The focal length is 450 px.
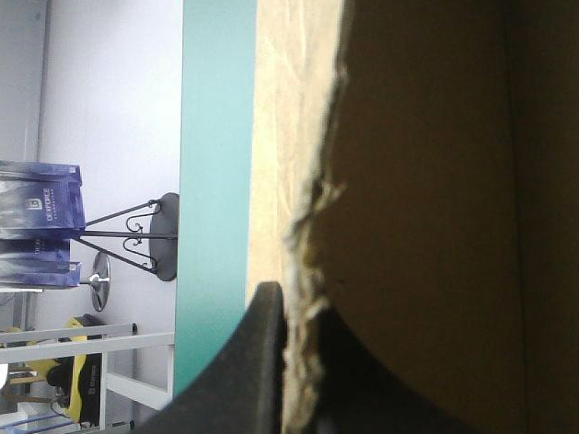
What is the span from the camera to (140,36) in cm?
341.5

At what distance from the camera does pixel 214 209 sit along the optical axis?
516mm

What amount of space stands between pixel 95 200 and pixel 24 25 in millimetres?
1946

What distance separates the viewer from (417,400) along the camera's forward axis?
6.8 cm

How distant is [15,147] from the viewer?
4224mm

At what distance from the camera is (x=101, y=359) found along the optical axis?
3251 millimetres

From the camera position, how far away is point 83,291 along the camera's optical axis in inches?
161.28

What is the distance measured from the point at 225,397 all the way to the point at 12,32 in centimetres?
513.8

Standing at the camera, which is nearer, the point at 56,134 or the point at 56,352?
the point at 56,352

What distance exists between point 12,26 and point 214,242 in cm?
477.8

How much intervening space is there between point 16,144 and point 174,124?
219.4 cm

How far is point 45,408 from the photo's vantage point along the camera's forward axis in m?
3.967

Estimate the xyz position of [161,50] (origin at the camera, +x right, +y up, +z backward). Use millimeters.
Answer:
(-897, 1175, -3153)

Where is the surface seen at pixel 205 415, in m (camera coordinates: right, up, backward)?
(-0.012, -0.028, -0.065)

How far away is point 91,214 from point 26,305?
1673mm

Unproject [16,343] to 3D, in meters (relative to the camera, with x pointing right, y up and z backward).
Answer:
(-1.691, -0.782, -2.875)

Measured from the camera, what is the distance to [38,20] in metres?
4.318

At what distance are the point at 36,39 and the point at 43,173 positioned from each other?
2331mm

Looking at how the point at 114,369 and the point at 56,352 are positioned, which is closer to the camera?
the point at 56,352

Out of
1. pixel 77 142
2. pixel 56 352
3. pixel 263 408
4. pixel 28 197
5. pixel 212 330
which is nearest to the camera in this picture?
pixel 263 408

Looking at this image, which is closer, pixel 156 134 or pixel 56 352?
pixel 56 352

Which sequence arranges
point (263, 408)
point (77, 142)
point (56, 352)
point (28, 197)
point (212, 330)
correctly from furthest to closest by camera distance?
point (77, 142) → point (28, 197) → point (56, 352) → point (212, 330) → point (263, 408)

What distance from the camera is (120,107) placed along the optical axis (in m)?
3.592
